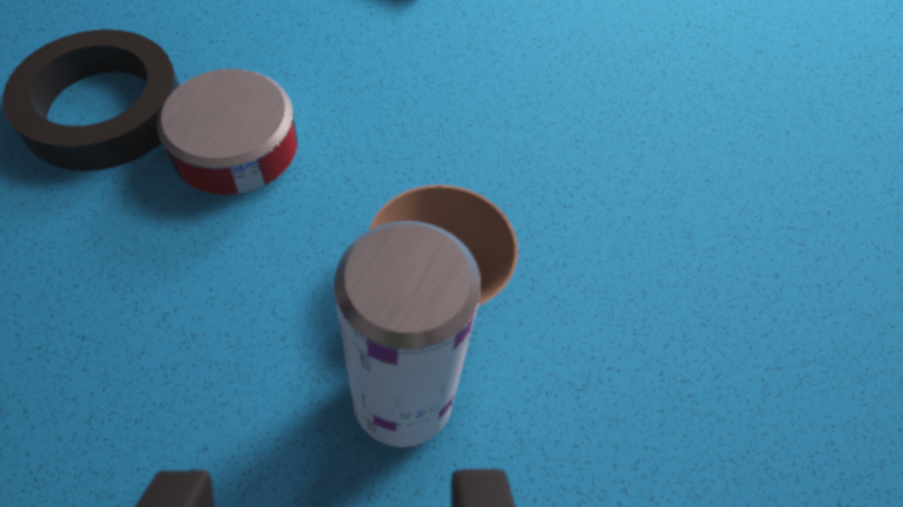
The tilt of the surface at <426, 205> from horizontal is 63°.
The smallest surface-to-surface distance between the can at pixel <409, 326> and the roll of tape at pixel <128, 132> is 9 in.
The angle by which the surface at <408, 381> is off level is 90°.
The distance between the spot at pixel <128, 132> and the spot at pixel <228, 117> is 3 in.
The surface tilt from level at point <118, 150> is 90°.
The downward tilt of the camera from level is 57°.
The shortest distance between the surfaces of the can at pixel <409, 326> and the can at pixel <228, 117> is 6 in.
